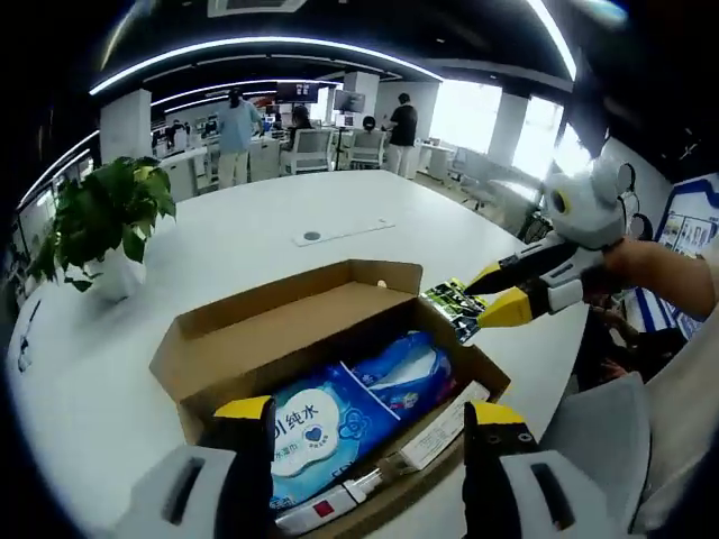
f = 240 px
Question: Next, the distance between the surface at (449, 107) and the surface at (561, 289). (in centimetres)
Answer: 532.5 centimetres

Question: I want to know how far the surface at (266, 326) is from the camera. (in centimetres)
Answer: 27.1 centimetres

Question: Range to the surface at (561, 289), in centimetres?
Answer: 14.0 centimetres

Question: The surface at (433, 165) is how far from the camera, in centimetres?
Answer: 398.8 centimetres

Question: Assess if the surface at (425, 425) is at a larger distance from the camera than the surface at (449, 107).
Answer: No

Question: How far into the scene is the surface at (287, 208), counting from the camera, in centimetres?
Answer: 64.9 centimetres

Question: Camera-to-surface at (182, 391) range, in centimetres?
Answer: 15.0 centimetres

